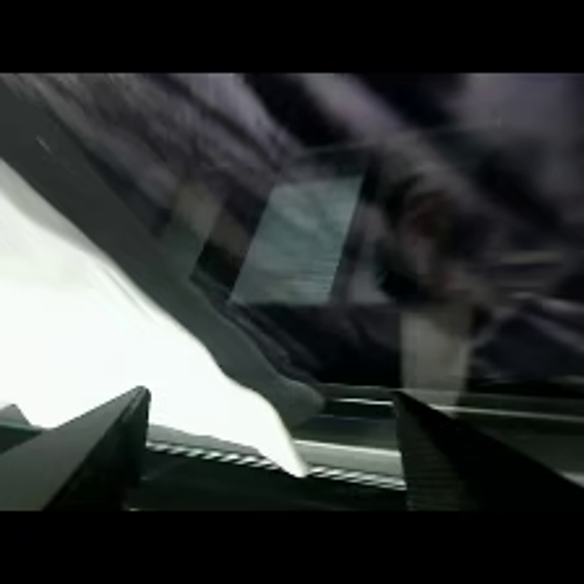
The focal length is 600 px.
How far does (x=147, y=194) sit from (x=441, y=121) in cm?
8.6

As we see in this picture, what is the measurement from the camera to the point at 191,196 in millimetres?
172

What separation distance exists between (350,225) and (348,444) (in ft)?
0.453

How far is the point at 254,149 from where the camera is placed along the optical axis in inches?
5.96

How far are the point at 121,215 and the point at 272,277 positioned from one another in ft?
0.169

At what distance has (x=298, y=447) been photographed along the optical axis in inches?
11.49

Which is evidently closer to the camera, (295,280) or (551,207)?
(551,207)

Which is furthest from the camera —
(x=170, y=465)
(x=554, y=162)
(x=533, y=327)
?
(x=170, y=465)

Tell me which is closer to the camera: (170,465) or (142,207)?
(142,207)

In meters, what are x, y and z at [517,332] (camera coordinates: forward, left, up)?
(0.174, -0.076, -0.002)

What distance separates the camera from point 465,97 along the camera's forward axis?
124mm

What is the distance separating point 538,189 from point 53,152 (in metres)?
0.130

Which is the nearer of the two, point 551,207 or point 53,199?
point 551,207

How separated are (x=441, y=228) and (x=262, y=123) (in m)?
0.052

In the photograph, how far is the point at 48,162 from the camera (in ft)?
0.586

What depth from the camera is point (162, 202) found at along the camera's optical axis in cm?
17.8

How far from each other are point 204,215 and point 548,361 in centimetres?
11.2

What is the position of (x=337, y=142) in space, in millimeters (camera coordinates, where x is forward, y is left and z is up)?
(142, -20, 43)

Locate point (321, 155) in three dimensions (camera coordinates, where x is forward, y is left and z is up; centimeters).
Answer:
(14.6, -1.6, 4.1)

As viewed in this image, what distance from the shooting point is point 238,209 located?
0.170m

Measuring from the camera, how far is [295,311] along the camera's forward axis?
0.202 m

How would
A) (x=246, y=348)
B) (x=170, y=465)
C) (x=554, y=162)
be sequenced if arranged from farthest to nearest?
(x=170, y=465)
(x=246, y=348)
(x=554, y=162)

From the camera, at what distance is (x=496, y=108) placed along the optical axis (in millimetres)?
123
